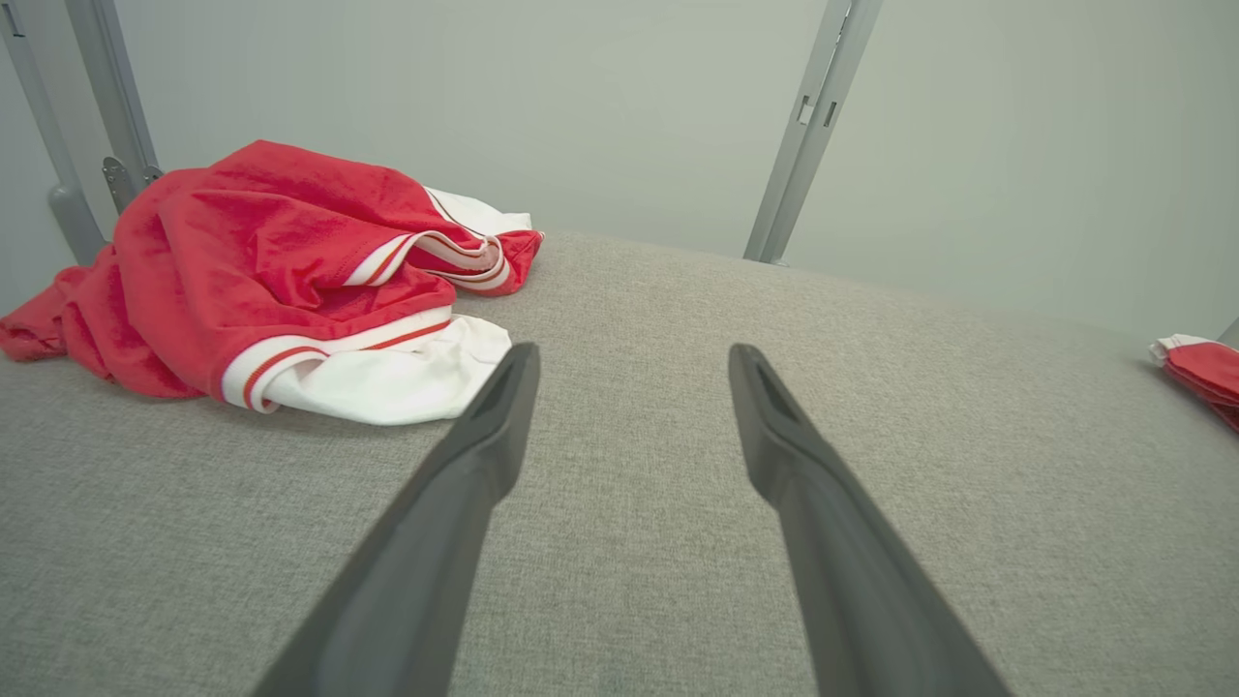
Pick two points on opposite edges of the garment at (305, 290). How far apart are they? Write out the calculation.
Actual size: about 21.1 cm
Endpoints: (108, 245), (508, 337)
Size in pixels = sqrt((508 - 108)^2 + (337 - 245)^2) = 410 px
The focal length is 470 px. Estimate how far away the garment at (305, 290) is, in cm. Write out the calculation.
Depth = focal length * actual size / size in pixels = 470 * 21.1 / 410 = 24.2 cm
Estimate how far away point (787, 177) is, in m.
0.746
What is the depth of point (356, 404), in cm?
20.7
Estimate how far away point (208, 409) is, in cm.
21.2
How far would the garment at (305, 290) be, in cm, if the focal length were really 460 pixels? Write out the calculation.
Depth = focal length * actual size / size in pixels = 460 * 21.1 / 410 = 23.7 cm
